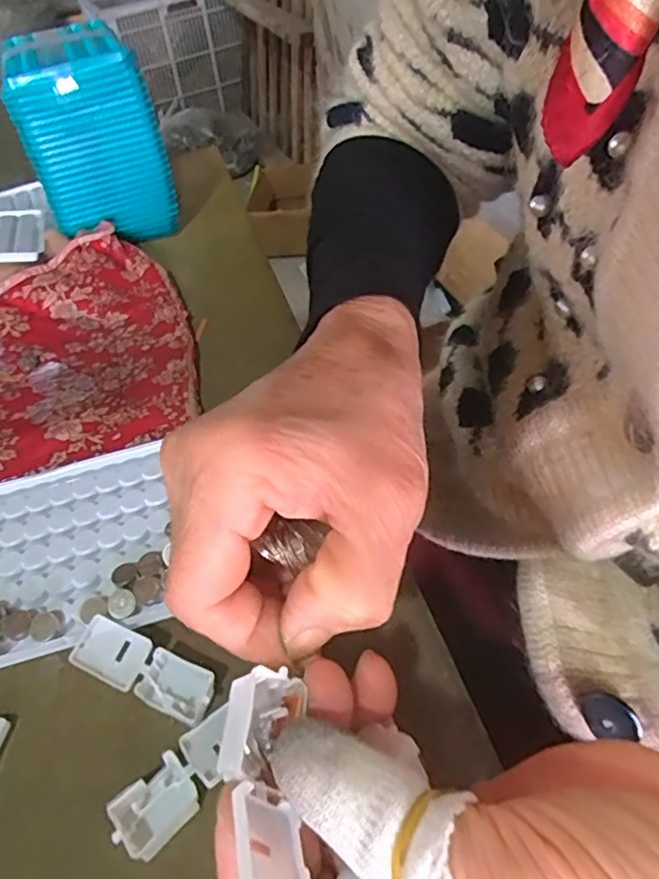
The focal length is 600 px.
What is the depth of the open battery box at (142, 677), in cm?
23.0
